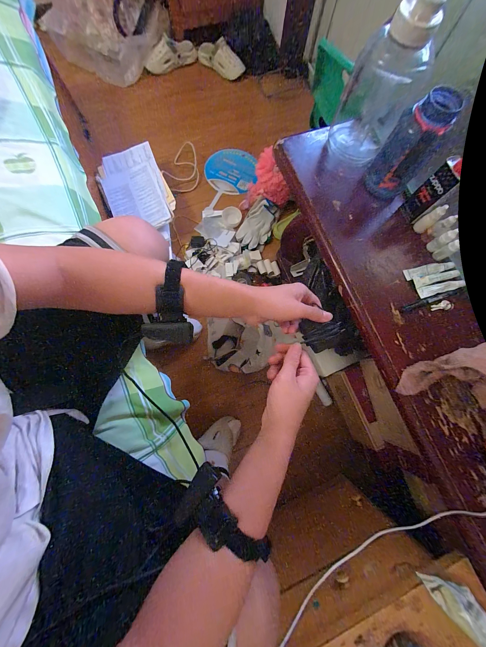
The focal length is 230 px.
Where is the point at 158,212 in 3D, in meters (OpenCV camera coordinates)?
(-0.334, -0.442, 0.916)

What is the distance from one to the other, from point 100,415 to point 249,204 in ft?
3.114

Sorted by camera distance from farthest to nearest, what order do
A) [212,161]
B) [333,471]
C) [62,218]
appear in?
1. [212,161]
2. [333,471]
3. [62,218]

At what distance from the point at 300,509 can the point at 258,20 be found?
1959mm

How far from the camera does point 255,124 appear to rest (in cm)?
122.2

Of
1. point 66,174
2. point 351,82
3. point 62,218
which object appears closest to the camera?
point 351,82

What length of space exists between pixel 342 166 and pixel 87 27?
1459 millimetres

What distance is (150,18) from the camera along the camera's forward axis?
3.776ft

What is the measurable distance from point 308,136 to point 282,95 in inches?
39.18

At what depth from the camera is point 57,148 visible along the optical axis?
2.064ft

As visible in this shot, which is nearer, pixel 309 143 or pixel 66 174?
pixel 309 143

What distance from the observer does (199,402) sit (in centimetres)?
86.2

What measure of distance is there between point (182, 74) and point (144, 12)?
12.91 inches

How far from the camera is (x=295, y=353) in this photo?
34.0 centimetres

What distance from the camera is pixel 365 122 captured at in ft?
1.554

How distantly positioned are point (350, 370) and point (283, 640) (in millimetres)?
550

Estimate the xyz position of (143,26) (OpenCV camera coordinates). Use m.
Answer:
(-0.509, -1.529, 1.190)

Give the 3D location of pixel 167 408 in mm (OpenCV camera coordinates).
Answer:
(-175, 199, 541)

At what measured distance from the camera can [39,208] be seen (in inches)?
21.72

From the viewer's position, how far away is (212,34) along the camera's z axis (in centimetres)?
119.0

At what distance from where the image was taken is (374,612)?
1.237 ft

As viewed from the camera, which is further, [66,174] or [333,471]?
[333,471]

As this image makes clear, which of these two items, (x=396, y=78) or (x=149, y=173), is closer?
(x=396, y=78)
